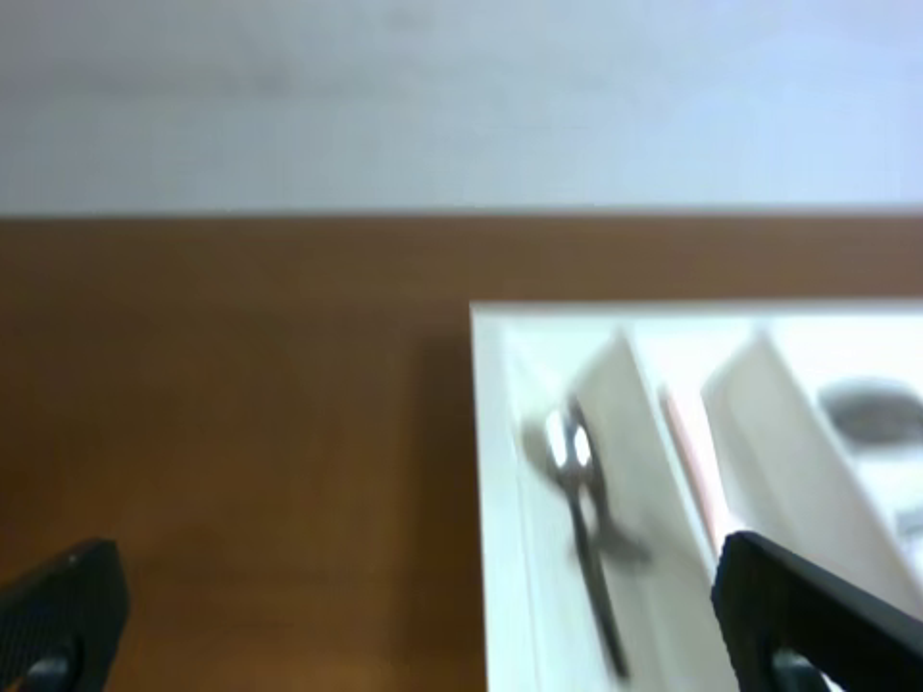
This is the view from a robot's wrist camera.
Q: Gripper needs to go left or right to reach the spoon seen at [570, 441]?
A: right
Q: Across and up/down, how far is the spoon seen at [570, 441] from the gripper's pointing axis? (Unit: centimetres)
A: 8.2 to the right / 13.3 down
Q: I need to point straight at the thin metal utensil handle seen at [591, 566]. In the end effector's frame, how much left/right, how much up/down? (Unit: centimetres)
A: 8.1 to the right / 15.8 down
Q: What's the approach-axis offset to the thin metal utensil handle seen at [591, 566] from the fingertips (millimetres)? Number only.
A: 156
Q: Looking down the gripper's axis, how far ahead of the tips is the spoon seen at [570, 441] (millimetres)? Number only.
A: 226
